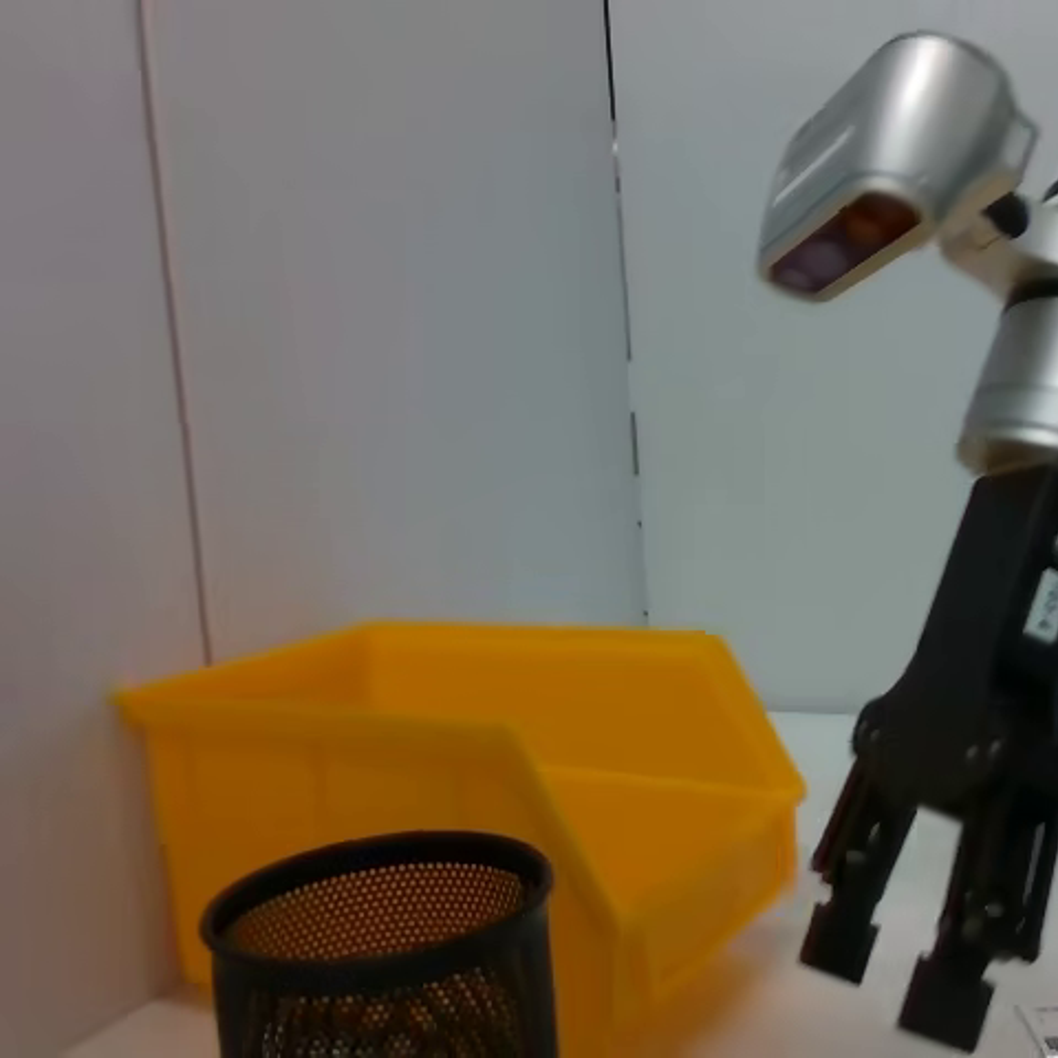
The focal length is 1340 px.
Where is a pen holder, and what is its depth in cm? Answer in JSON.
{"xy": [413, 979], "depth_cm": 29.0}
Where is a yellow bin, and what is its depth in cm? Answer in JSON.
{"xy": [620, 750], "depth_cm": 54.4}
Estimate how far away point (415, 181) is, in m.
0.673
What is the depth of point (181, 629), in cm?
52.7
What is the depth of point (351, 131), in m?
0.628
